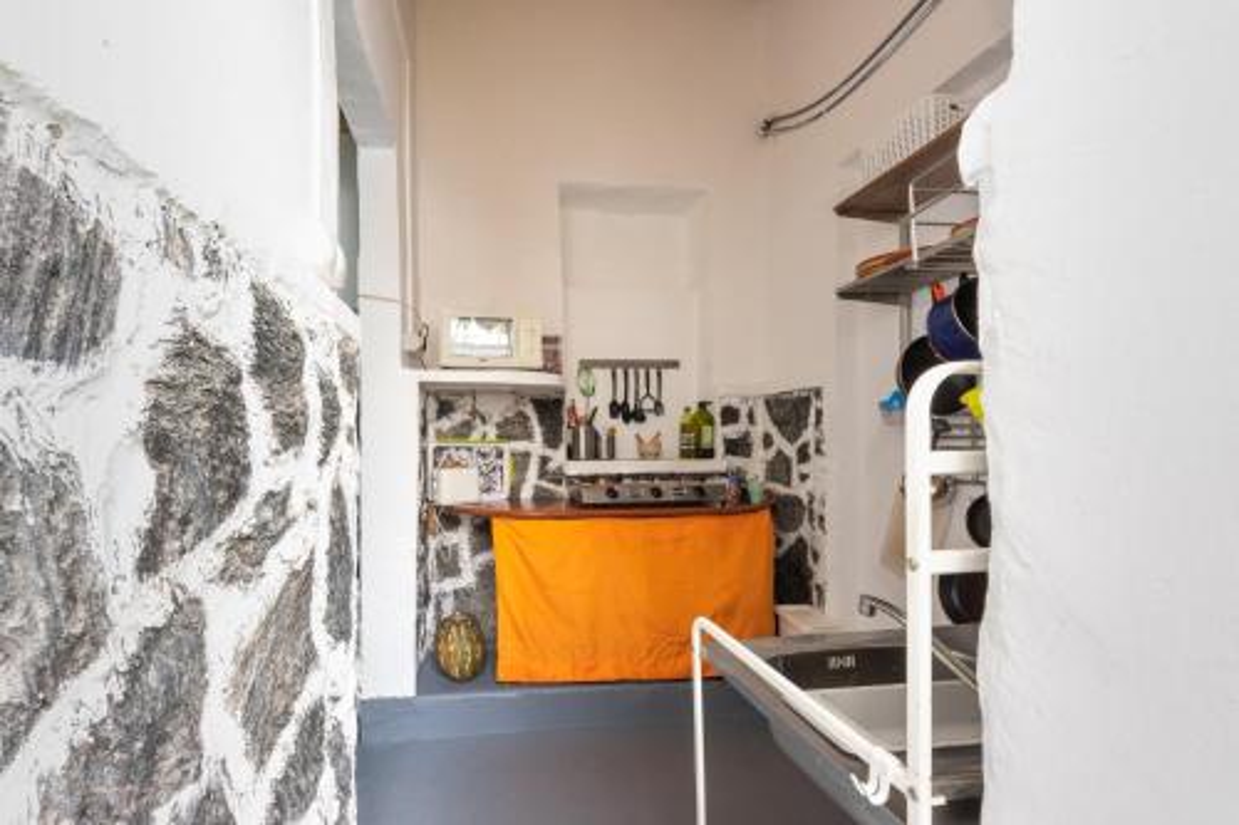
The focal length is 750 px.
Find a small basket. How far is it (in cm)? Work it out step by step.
Location: (910, 135)
Opposite edges: (861, 174), (952, 100)
Apparent size = sqrt((952 - 861)^2 + (174 - 100)^2) = 117 px
Real size: about 26.9 cm
Depth = focal length * real size / apparent size = 750 * 26.9 / 117 = 172.4 cm
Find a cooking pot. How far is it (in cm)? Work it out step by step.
Location: (955, 323)
Opposite edges: (950, 360), (960, 281)
Apparent size = sqrt((960 - 950)^2 + (360 - 281)^2) = 80 px
Real size: about 16.7 cm
Depth = focal length * real size / apparent size = 750 * 16.7 / 80 = 156.6 cm
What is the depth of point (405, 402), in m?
2.28
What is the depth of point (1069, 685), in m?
0.87
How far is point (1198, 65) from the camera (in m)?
0.77
